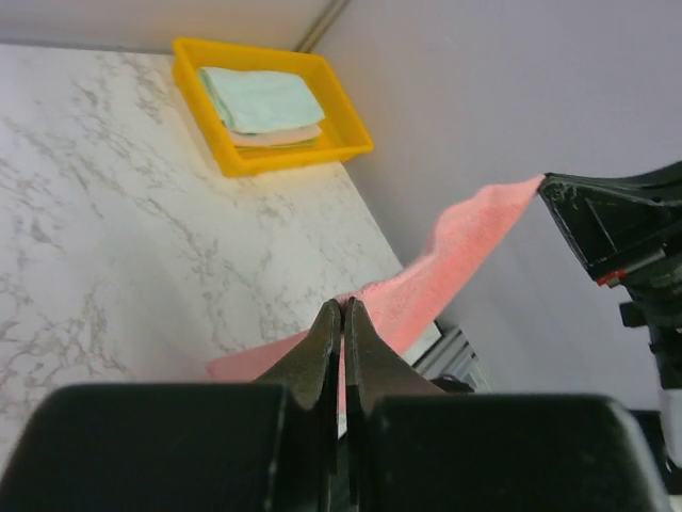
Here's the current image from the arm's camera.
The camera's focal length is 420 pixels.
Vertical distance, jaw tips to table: 433 mm.
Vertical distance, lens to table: 541 mm.
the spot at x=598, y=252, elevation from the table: 451 mm.
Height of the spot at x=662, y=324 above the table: 448 mm.
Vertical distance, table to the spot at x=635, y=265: 467 mm.
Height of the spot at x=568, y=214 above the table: 450 mm.
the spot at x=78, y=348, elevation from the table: 0 mm.
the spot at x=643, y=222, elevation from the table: 485 mm.
